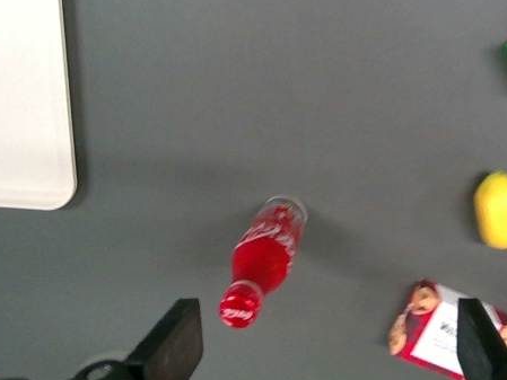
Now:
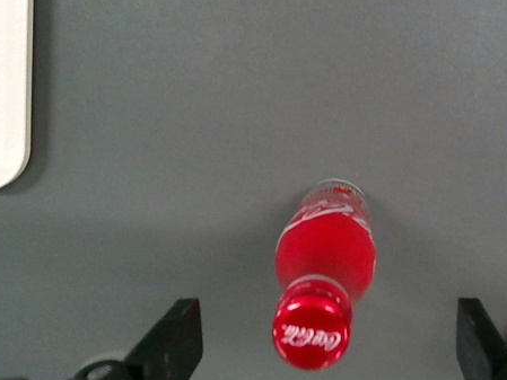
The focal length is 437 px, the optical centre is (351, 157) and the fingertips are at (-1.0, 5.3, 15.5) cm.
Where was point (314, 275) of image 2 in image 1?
[242, 280]
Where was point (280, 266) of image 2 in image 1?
[232, 268]
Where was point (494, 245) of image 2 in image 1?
[392, 236]
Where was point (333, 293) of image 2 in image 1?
[249, 291]
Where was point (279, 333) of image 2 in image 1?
[222, 311]
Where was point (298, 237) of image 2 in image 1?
[240, 253]
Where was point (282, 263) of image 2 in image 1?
[233, 267]
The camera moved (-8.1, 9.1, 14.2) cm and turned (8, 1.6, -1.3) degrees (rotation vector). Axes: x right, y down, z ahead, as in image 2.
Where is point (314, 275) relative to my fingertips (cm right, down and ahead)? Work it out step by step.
Same point in image 1: (242, 280)
Lens distortion: small
Without the rotation = (242, 280) rotated by (-8, -1.6, 1.3) degrees = (219, 347)
Parallax in x = 219 - 314 = -95 px
Pixels from centre = 219 - 351 = -132 px
Depth = (focal length · move right - pixels from centre · move ahead) / parallax = (437 · (-8.1) - (-132) · 14.2) / (-95) = (-3539.7 - (-1874.4)) / (-95) = -1665.3 / (-95) = 17.5 cm
Right of the camera = (x - centre x) · depth / focal length = (314 - 351) · 17.5 / 437 = -1.5 cm
Down from the camera = (y - centre y) · depth / focal length = (275 - 157) · 17.5 / 437 = 4.7 cm
From the fingertips = (right, down, depth) - fingertips = (-1.5, 4.7, 17.5) - (-1.0, 5.3, 15.5) = (-0.5, -0.6, 2.0) cm
Is that point where the fingertips would close? no
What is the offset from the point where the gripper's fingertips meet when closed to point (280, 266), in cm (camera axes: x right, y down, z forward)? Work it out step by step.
Same point in image 1: (232, 268)
Lens distortion: small
Without the rotation = (232, 268) rotated by (-8, -1.6, 1.3) degrees = (209, 334)
Parallax in x = 209 - 280 = -71 px
Pixels from centre = 209 - 351 = -142 px
Depth = (focal length · move right - pixels from centre · move ahead) / parallax = (437 · (-8.1) - (-142) · 14.2) / (-71) = (-3539.7 - (-2016.4)) / (-71) = -1523.3 / (-71) = 21.5 cm
Right of the camera = (x - centre x) · depth / focal length = (280 - 351) · 21.5 / 437 = -3.5 cm
Down from the camera = (y - centre y) · depth / focal length = (266 - 157) · 21.5 / 437 = 5.4 cm
From the fingertips = (right, down, depth) - fingertips = (-3.5, 5.4, 21.5) - (-1.0, 5.3, 15.5) = (-2.5, 0.1, 6.0) cm
Is that point where the fingertips would close? no
